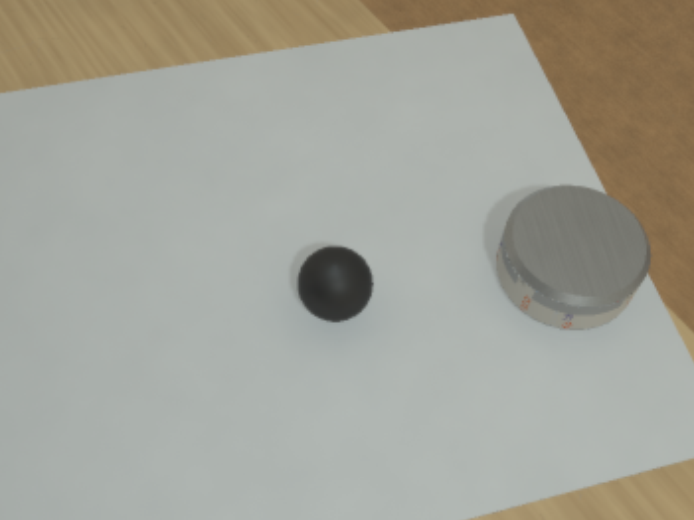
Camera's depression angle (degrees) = 56
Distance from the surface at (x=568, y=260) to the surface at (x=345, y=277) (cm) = 12.7
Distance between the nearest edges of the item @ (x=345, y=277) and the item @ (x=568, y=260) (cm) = 7.7
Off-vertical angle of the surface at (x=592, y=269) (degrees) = 90
